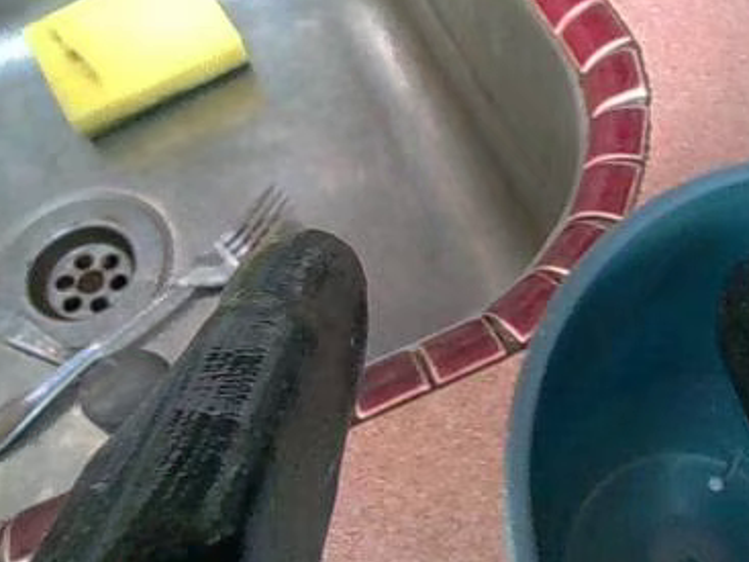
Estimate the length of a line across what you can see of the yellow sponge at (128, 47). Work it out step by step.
Actual size ~ 9.4 cm
Edge pixels: (50, 87), (218, 3)
Size in the image = sqrt((218 - 50)**2 + (87 - 3)**2) = 188 px
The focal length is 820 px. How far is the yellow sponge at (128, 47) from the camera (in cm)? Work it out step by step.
Distance = focal length * actual size / size in the image = 820 * 9.4 / 188 = 41.0 cm
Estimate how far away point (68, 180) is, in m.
0.417
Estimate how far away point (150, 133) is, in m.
0.429
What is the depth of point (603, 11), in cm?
25.2
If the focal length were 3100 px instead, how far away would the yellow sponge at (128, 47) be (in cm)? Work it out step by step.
Distance = focal length * actual size / size in the image = 3100 * 9.4 / 188 = 155.0 cm
